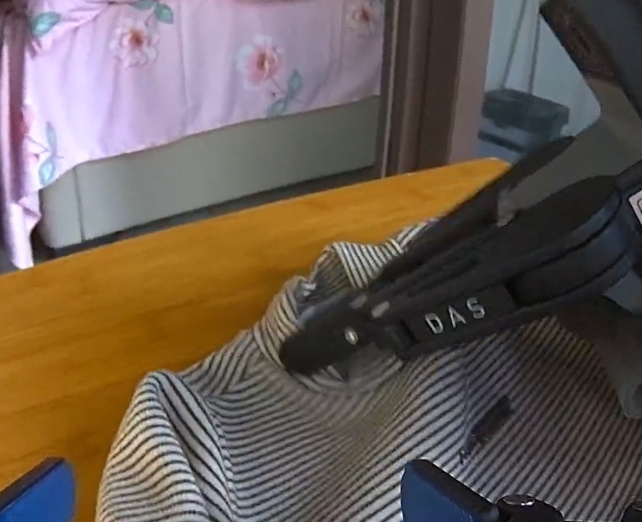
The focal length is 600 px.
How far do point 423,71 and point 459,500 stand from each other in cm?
80.7

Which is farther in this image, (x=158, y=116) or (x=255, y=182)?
(x=255, y=182)

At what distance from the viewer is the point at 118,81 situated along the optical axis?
3.579 ft

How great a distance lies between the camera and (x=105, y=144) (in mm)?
1136

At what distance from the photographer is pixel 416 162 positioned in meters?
0.908

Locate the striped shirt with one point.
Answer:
[314,498]

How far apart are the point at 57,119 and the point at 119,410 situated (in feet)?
3.153

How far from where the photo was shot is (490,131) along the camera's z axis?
1.282 metres

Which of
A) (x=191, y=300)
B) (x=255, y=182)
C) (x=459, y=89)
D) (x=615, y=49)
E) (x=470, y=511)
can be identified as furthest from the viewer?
(x=255, y=182)

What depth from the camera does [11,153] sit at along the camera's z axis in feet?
3.338

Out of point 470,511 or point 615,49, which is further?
point 615,49

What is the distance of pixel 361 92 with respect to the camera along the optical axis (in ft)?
4.936

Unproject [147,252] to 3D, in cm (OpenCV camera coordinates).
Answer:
(-10.6, -0.6, 35.8)

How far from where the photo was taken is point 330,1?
1294 mm

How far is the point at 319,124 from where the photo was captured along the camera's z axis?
147.9 cm

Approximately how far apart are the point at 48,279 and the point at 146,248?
6.5 centimetres

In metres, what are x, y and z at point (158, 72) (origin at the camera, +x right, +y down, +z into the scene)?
(-0.316, -0.389, 1.140)

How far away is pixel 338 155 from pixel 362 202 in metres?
1.150
